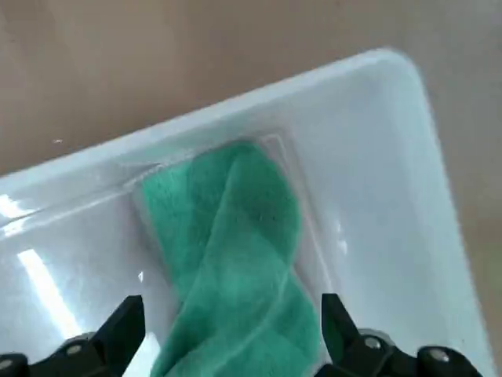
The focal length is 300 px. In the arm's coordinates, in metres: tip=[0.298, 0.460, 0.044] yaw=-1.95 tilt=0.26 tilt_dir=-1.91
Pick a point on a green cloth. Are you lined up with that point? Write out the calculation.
Green cloth: at (223, 211)
Where the gripper would land: (230, 285)
Error right in the image ≈ -0.001 m
Error up in the image ≈ 0.040 m
Image right, in the arm's axes = (cos(yaw), sin(yaw)) = (cos(-1.95), sin(-1.95)) = (-0.370, -0.929)
Image up, in the arm's axes = (-sin(yaw), cos(yaw)) = (0.929, -0.370)
Move = error right × image right + error up × image up = -0.001 × (-0.370, -0.929) + 0.040 × (0.929, -0.370) = (0.038, -0.014) m
New position = tip + move = (0.298, 0.460) + (0.038, -0.014) = (0.336, 0.446) m
Length of the move = √(0.038² + (-0.014)²) = 0.040 m
Lined up (within 0.02 m)? 0.040 ≥ 0.02, so no
